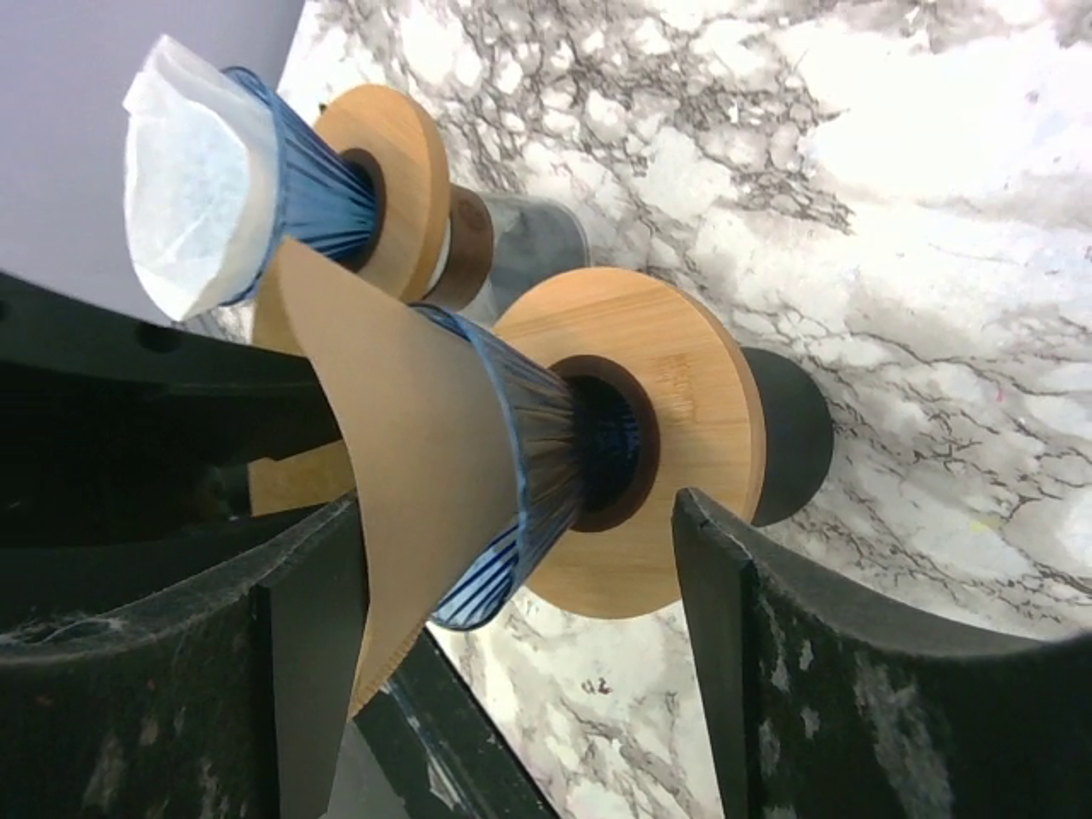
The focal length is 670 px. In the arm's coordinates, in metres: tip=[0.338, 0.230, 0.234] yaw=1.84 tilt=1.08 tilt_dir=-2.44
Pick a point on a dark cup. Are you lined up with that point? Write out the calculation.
Dark cup: pixel (789, 437)
Going straight down, the gripper lands at: (812, 473)
Gap right in the picture ≈ -0.004 m
Gap up in the picture ≈ 0.017 m
Picture right, in the arm's axes = (cos(yaw), sin(yaw)) = (cos(1.84), sin(1.84)) = (-0.266, 0.964)
Picture up, in the arm's axes = (-sin(yaw), cos(yaw)) = (-0.964, -0.266)
Move = gap right × picture right + gap up × picture up = -0.004 × (-0.266, 0.964) + 0.017 × (-0.964, -0.266) = (-0.015, -0.008) m
Goal = tip + move = (0.338, 0.230) + (-0.015, -0.008) = (0.323, 0.222) m
Distance to move = √((-0.015)² + (-0.008)²) = 0.017 m
Lined up (within 0.02 m)? 0.017 < 0.02, so yes
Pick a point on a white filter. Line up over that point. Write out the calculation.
White filter: pixel (197, 171)
Going straight down, the gripper lands at: (812, 473)
Gap right in the picture ≈ -0.176 m
Gap up in the picture ≈ 0.128 m
Picture right, in the arm's axes = (cos(yaw), sin(yaw)) = (cos(1.84), sin(1.84)) = (-0.266, 0.964)
Picture up, in the arm's axes = (-sin(yaw), cos(yaw)) = (-0.964, -0.266)
Move = gap right × picture right + gap up × picture up = -0.176 × (-0.266, 0.964) + 0.128 × (-0.964, -0.266) = (-0.077, -0.204) m
Goal = tip + move = (0.338, 0.230) + (-0.077, -0.204) = (0.261, 0.026) m
Distance to move = √((-0.077)² + (-0.204)²) = 0.218 m
Lined up already (within 0.02 m)? 0.218 ≥ 0.02, so no
